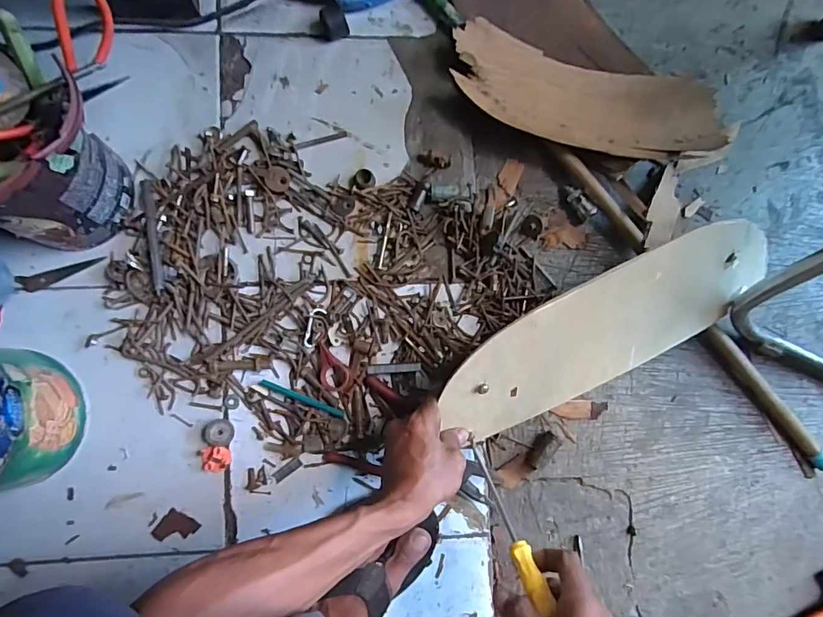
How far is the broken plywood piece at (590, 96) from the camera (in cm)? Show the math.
Endpoints: (459, 59), (732, 138)
Physical size ≈ 34.1 cm
Size in the image = sqrt((732 - 459)^2 + (138 - 59)^2) = 284 px
Focal length ≈ 480 px
Distance = focal length * physical size / size in the image = 480 * 34.1 / 284 = 57.6 cm
